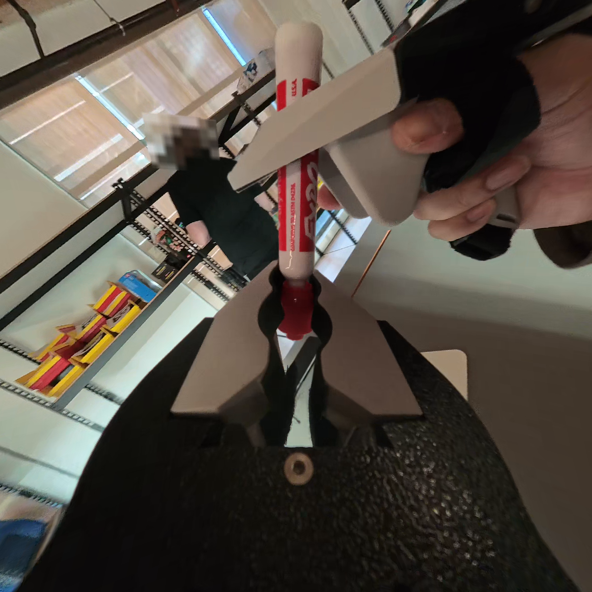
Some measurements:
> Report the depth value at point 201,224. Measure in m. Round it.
1.55 meters.
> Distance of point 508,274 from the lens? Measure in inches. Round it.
21 inches.
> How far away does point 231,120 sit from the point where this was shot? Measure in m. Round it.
2.20 meters.
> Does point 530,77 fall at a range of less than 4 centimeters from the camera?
No.
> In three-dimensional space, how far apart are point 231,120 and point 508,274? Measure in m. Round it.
2.48 meters.
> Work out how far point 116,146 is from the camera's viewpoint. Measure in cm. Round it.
214 centimeters.
